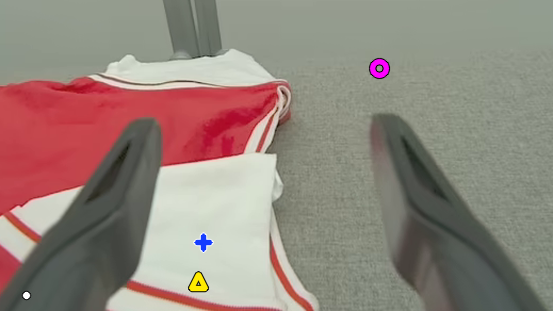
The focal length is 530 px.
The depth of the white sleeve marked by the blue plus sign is 24 centimetres.
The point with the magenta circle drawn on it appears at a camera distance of 41 centimetres.
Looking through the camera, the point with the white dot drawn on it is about 7 centimetres away.
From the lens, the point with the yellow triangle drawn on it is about 22 centimetres away.
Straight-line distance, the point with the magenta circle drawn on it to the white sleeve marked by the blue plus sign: 23 centimetres.
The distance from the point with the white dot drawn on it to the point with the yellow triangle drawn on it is 16 centimetres.
